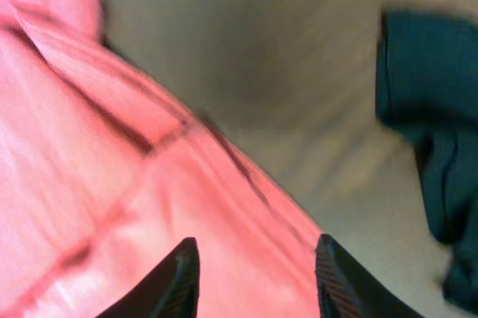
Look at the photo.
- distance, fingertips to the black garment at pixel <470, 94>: 18 cm
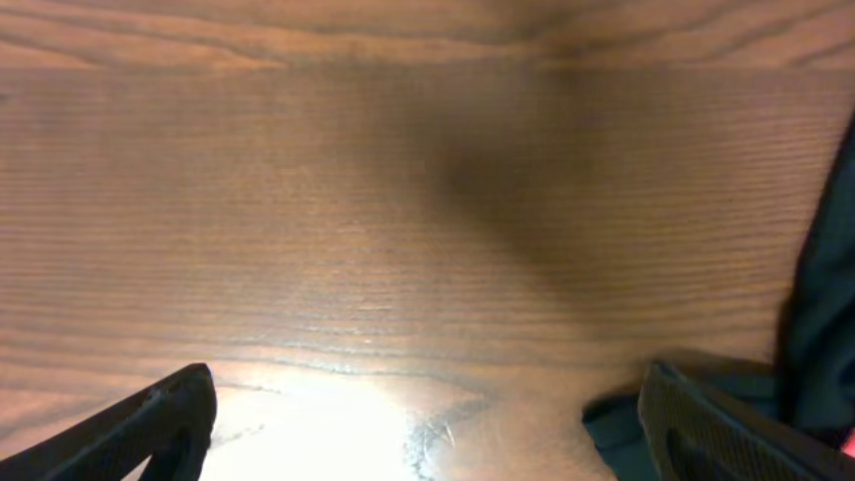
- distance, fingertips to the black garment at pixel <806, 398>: 24 cm
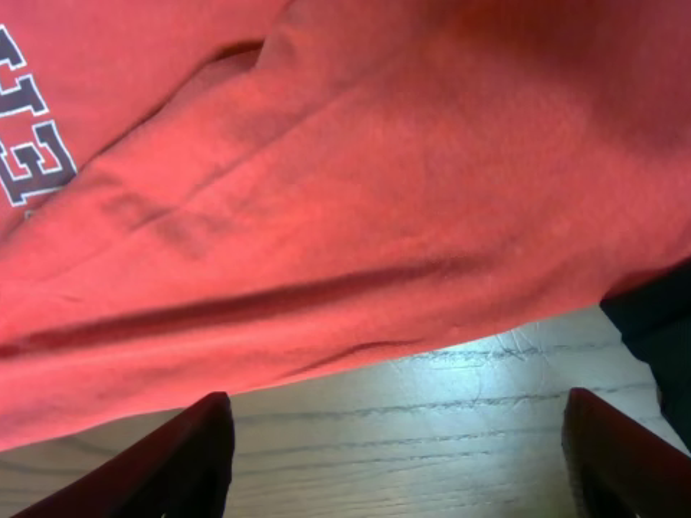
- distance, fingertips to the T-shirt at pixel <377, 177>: 11 cm
